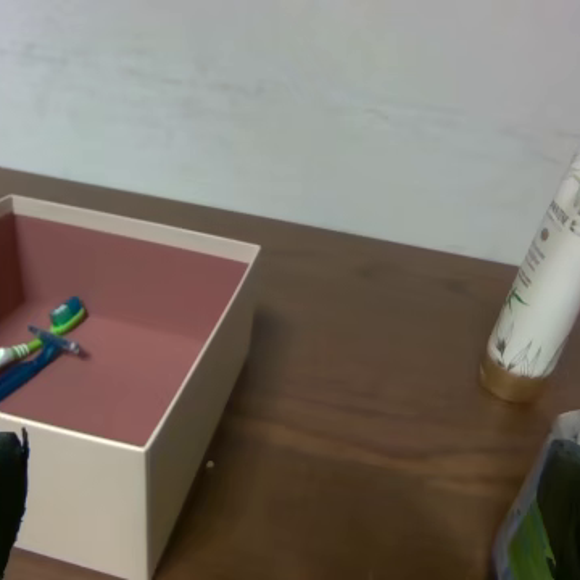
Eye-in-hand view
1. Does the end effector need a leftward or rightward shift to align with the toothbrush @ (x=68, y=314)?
Left
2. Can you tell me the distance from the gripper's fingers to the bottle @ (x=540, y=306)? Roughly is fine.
12 in
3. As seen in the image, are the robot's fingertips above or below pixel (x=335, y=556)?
Above
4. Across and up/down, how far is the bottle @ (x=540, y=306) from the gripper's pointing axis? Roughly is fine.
Right: 7 in; down: 3 in
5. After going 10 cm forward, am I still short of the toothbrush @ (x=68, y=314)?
Yep
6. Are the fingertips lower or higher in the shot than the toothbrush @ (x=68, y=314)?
Lower
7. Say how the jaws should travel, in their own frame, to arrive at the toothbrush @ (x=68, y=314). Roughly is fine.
Left: 6 in; down: 4 in; forward: 11 in
